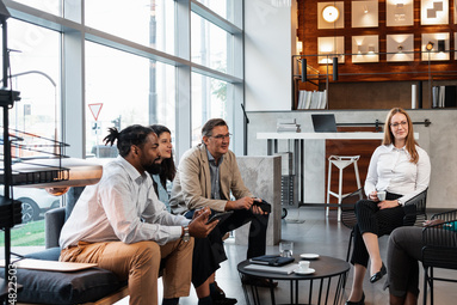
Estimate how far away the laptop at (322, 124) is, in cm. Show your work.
Opposite edges: (312, 123), (336, 123)
Actual size ≈ 31.9 cm
Apparent size = 336 - 312 = 24 px
Focal length ≈ 590 px
Depth = focal length × actual size / apparent size = 590 × 31.9 / 24 = 784.2 cm
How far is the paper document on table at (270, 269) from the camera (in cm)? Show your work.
Opposite edges: (244, 268), (296, 266)
Actual size ≈ 29.3 cm
Apparent size = √((296 - 244)² + (268 - 266)²) = 52 px
Depth = focal length × actual size / apparent size = 590 × 29.3 / 52 = 332.4 cm
